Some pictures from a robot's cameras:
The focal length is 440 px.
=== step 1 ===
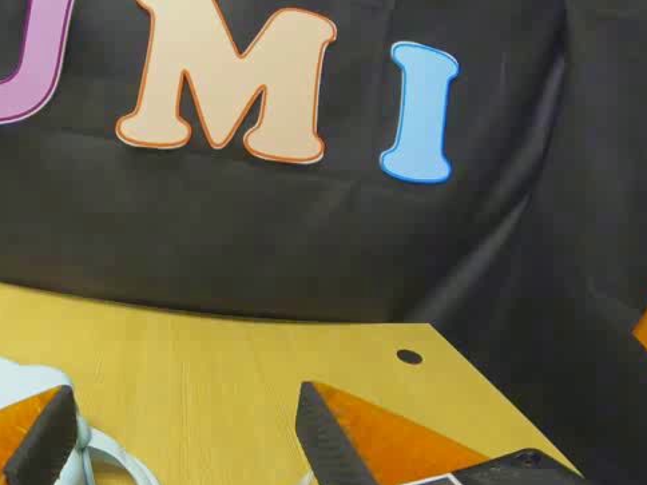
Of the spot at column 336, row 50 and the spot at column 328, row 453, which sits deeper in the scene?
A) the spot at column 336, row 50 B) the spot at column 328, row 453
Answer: A)
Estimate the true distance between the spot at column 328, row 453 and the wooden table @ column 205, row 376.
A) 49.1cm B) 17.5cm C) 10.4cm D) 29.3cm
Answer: A)
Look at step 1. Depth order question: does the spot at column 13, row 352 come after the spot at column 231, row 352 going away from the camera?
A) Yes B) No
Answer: B)
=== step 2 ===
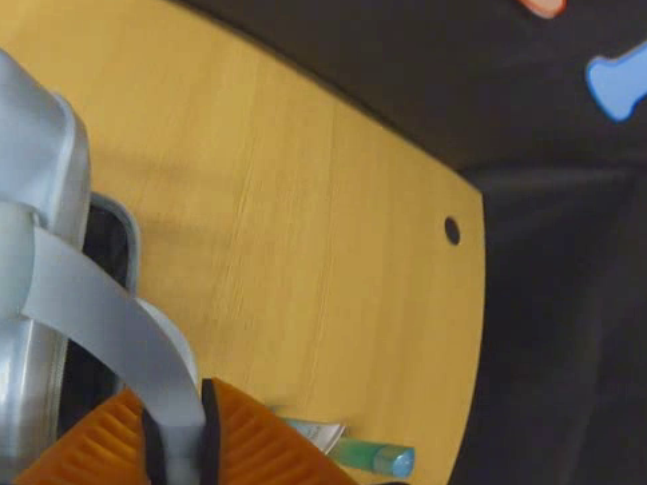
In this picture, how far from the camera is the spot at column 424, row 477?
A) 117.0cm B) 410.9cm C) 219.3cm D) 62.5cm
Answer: D)
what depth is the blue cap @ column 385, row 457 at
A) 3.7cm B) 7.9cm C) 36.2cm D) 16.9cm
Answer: C)
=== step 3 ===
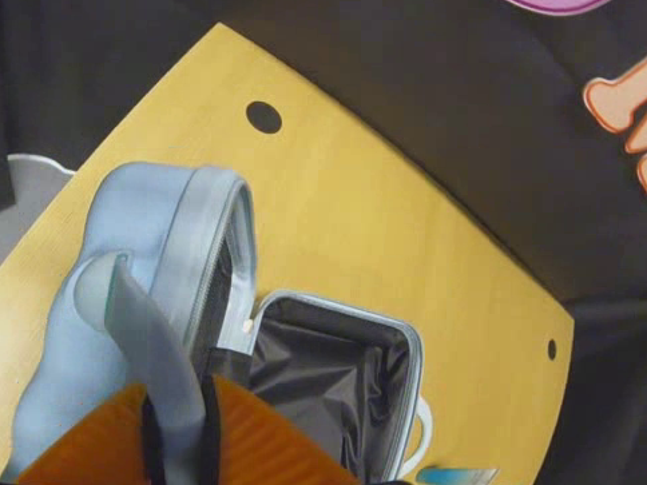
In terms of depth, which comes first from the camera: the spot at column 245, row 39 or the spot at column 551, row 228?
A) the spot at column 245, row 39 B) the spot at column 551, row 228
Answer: A)
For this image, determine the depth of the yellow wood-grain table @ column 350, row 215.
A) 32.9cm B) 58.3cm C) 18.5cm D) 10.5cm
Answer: B)
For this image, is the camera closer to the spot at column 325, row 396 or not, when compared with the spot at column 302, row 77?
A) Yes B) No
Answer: A)
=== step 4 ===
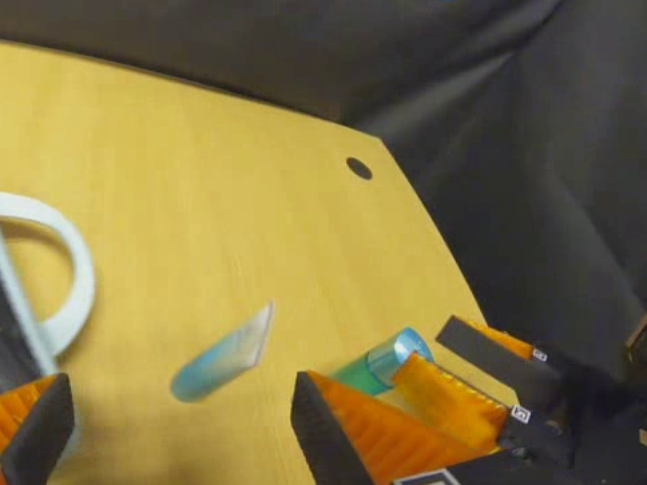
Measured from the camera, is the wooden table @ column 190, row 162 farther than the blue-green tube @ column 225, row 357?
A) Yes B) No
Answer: A)
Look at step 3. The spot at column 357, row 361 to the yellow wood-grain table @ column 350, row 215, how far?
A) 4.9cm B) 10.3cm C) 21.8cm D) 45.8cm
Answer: C)
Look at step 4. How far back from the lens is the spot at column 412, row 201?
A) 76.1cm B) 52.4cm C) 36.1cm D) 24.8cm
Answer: A)
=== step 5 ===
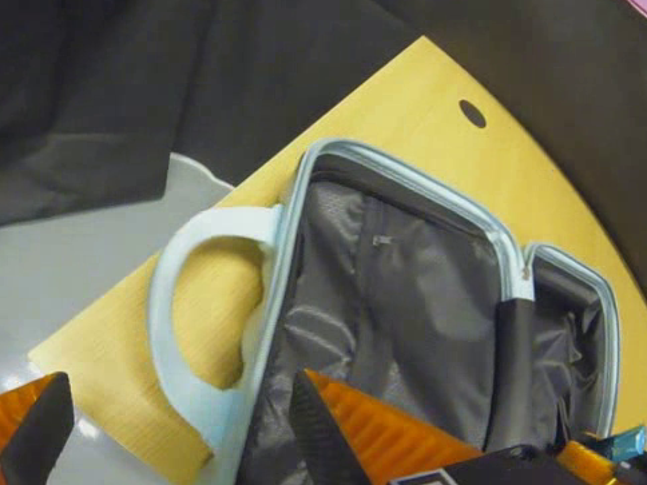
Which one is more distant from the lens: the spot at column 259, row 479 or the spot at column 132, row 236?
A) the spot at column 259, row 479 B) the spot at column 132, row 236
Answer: B)
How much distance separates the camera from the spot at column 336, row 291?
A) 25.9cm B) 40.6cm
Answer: A)
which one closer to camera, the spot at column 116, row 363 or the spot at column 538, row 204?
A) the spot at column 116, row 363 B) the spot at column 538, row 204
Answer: A)
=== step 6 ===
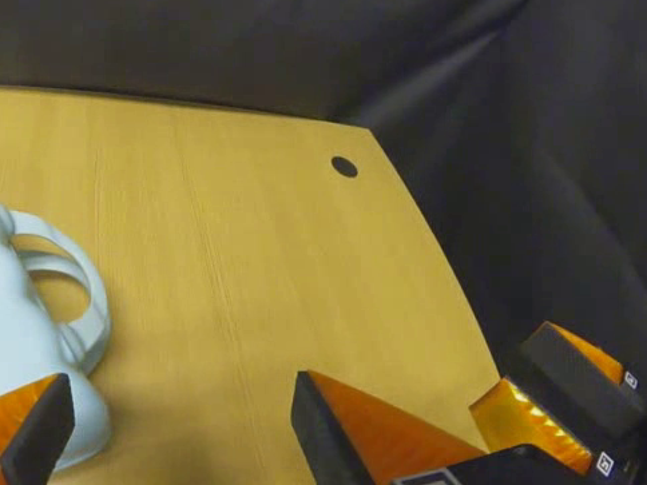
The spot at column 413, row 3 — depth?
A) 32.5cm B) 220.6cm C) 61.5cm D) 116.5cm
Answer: C)
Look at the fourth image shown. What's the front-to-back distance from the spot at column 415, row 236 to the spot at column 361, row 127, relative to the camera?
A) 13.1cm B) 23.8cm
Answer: A)
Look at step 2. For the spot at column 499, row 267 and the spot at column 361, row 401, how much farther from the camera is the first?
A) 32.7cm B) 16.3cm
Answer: A)
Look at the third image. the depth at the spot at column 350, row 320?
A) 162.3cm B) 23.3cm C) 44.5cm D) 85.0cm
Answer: C)
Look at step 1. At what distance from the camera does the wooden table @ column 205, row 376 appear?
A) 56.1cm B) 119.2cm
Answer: A)
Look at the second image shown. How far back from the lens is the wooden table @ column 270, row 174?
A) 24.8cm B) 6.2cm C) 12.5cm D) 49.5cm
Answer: D)
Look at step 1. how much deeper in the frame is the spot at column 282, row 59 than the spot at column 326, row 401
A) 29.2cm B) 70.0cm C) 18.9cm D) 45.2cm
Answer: D)
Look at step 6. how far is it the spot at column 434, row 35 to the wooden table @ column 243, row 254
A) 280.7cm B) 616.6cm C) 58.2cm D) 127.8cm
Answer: C)
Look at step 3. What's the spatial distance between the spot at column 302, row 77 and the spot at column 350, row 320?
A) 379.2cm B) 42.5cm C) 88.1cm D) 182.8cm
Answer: B)
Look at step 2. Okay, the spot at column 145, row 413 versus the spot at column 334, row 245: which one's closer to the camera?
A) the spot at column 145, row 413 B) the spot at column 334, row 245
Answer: A)
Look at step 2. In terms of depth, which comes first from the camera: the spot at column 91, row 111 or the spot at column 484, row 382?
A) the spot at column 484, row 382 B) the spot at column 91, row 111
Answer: B)
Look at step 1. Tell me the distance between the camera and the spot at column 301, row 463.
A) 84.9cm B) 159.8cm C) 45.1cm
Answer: C)
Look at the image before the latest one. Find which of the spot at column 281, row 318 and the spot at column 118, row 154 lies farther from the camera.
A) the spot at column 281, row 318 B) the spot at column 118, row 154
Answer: B)
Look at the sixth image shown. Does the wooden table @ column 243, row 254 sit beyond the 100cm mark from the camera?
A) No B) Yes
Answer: A)
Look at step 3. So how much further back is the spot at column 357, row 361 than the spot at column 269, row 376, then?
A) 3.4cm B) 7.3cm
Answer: B)
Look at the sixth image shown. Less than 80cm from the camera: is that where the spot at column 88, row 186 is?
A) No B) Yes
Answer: B)
